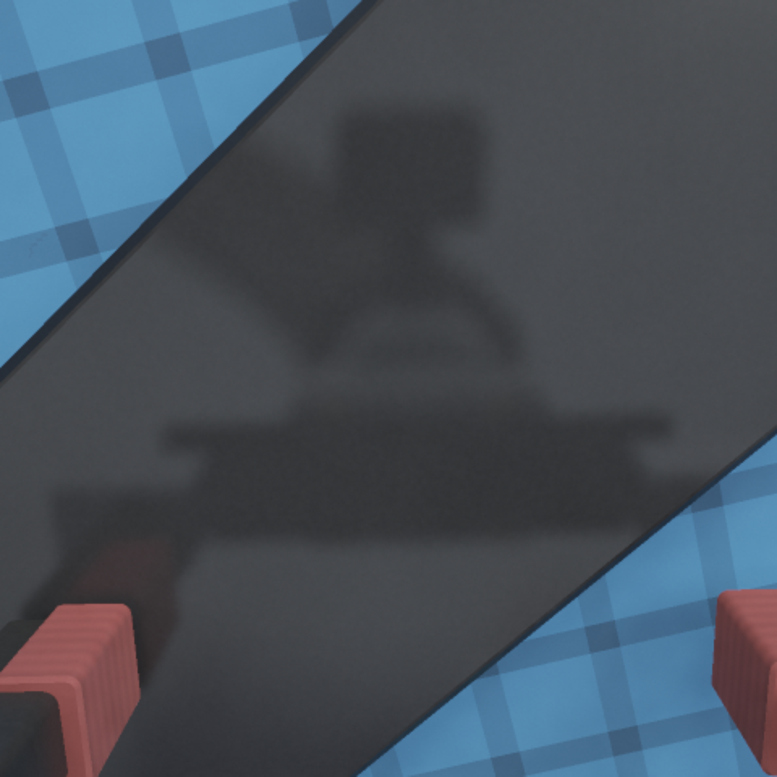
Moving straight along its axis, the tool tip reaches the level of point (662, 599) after 1 centimeter.
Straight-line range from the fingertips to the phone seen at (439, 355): 4 centimeters.
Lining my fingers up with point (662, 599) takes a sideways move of 3 centimeters to the right.
